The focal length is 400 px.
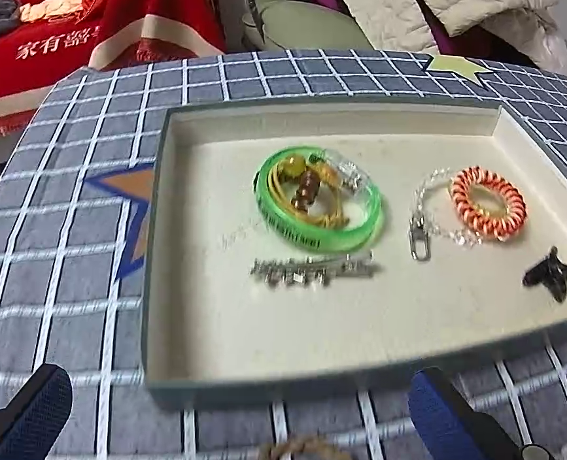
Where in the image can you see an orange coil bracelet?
(487, 204)

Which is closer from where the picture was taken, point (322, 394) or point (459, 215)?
point (322, 394)

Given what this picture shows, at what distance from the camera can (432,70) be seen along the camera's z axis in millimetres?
440

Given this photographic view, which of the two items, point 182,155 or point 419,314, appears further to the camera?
point 182,155

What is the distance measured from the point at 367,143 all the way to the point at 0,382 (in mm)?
296

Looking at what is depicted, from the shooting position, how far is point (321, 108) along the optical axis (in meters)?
0.299

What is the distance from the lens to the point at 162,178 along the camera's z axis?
0.235 m

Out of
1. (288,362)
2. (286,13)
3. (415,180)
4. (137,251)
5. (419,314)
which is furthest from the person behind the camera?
(286,13)

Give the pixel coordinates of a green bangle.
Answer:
[320,206]

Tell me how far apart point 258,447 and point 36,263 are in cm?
17.0

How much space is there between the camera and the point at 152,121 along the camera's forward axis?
0.331 meters

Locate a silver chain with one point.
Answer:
[429, 223]

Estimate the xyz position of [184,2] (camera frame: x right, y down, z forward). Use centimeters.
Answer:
(-20.5, -50.6, 77.1)

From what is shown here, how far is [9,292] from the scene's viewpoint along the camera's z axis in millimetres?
197

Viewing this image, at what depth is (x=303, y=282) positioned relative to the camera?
0.211 metres

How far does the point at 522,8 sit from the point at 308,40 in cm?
43.5

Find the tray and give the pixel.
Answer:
(169, 381)

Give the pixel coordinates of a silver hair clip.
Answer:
(316, 271)

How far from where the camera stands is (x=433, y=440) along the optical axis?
87 millimetres

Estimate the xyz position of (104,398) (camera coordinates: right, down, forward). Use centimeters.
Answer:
(-8.1, 7.8, 16.1)

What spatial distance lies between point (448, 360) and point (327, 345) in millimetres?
58

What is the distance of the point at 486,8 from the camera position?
0.564 meters

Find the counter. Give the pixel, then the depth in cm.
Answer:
[77,211], 24.7 cm
